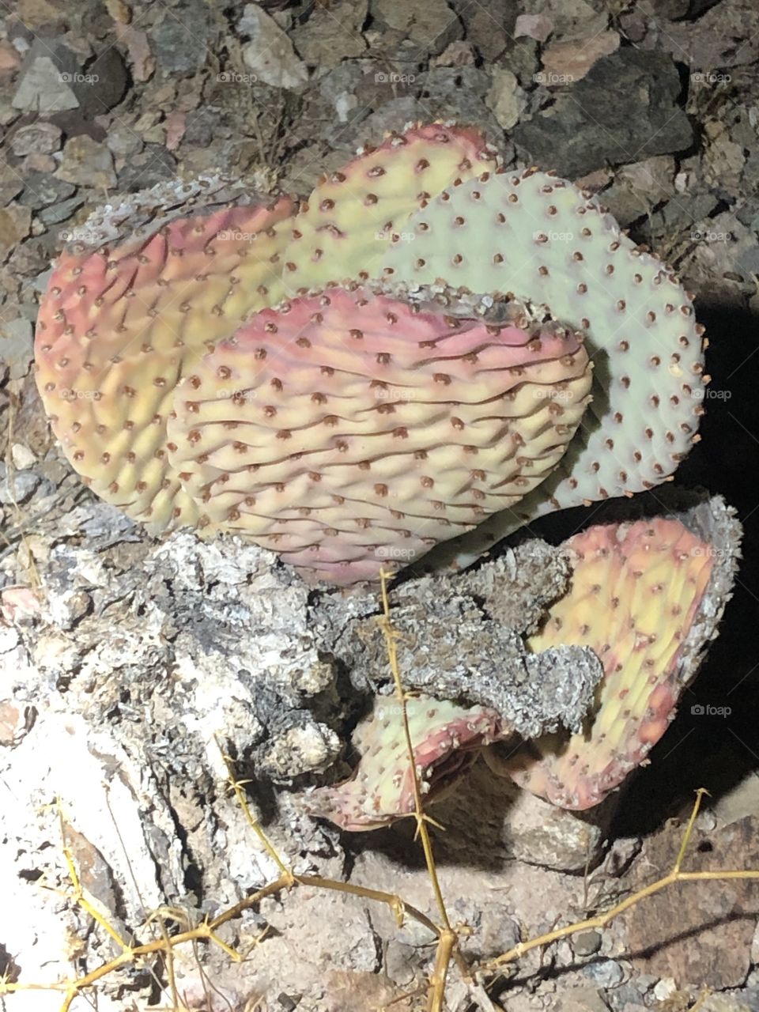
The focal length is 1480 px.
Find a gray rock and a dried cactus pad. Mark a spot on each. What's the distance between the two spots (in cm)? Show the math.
Gray rock: at (609, 116), depth ≈ 56.0 cm
Dried cactus pad: at (372, 426), depth ≈ 35.1 cm
Offset across the image ≈ 15.6 cm
Depth offset = 56.0 − 35.1 = 20.9 cm
Straight-line distance = √(offset across the image² + depth offset²) = √(15.6² + 20.9²) = 26.1 cm
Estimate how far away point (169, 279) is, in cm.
39.2
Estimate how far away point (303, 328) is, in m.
0.34
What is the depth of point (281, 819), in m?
0.42
